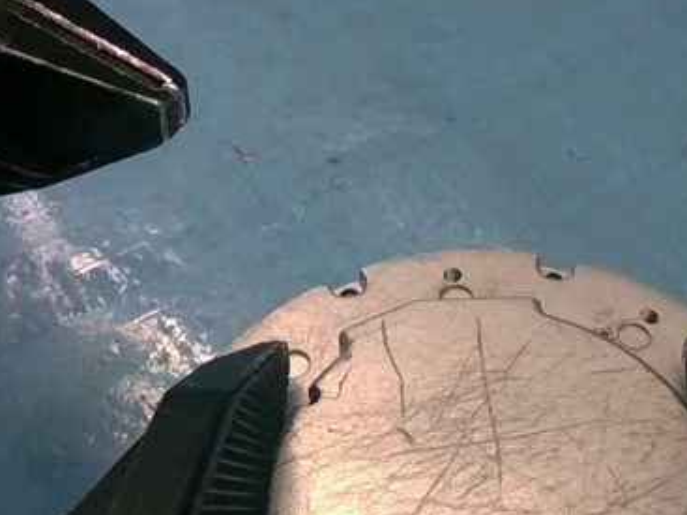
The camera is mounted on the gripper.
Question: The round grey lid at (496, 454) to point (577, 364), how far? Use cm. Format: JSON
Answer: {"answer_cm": 1.8}

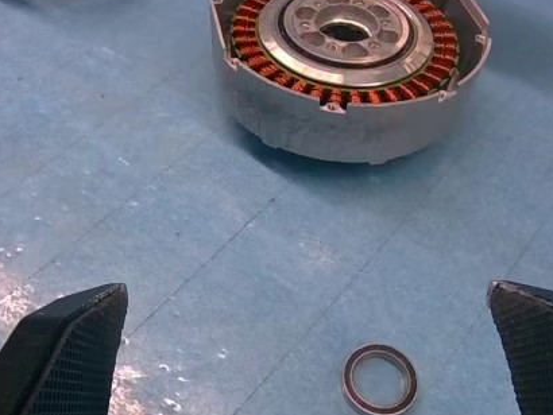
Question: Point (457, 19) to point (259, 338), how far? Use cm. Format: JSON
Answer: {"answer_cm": 15.0}

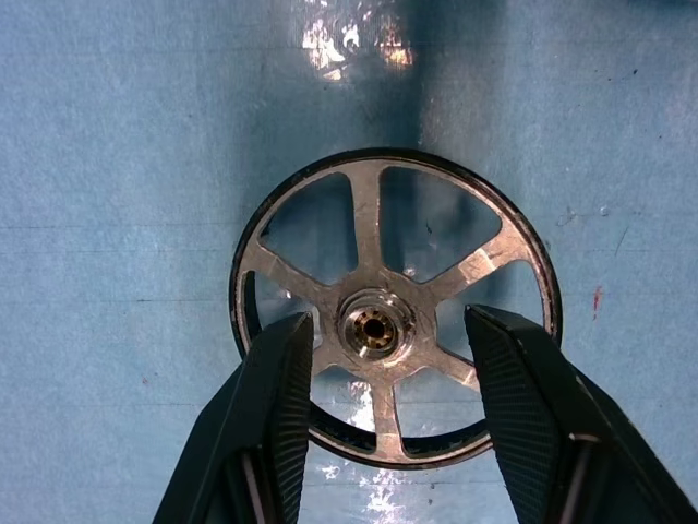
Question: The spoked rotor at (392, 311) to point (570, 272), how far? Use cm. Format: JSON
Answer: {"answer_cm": 6.4}

